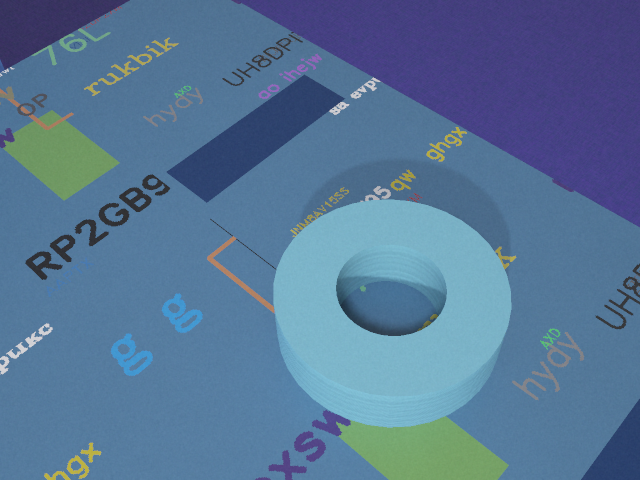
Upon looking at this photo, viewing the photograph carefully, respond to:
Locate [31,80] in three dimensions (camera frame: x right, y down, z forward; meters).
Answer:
(-0.118, -0.065, 0.307)

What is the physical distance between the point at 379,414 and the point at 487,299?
45 mm

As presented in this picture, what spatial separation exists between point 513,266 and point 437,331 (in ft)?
0.166

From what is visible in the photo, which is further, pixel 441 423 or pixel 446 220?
pixel 446 220

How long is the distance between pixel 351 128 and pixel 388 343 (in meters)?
0.107

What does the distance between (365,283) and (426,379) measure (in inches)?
1.95

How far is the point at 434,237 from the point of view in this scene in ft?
0.746

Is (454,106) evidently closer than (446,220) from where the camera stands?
No

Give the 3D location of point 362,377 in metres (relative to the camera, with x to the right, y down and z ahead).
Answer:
(0.011, 0.037, 0.199)

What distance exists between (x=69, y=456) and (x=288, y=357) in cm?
6.6

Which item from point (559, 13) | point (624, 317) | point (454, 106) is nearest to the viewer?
point (624, 317)

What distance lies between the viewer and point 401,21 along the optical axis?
172.9 cm

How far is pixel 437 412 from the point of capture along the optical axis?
0.680ft

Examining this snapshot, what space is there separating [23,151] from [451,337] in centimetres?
17.7

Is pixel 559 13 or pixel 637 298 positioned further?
pixel 559 13

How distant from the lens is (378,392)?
19.6 cm

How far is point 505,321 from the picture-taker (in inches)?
8.21

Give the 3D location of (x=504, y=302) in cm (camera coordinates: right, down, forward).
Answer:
(5.2, 1.8, 21.2)

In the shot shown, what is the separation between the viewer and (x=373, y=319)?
23.2 cm

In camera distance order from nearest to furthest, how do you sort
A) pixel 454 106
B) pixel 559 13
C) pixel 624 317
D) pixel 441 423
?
pixel 441 423
pixel 624 317
pixel 454 106
pixel 559 13

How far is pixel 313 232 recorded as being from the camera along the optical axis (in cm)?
23.0

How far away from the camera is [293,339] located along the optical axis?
0.206 m

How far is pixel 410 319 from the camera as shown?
23.2 cm
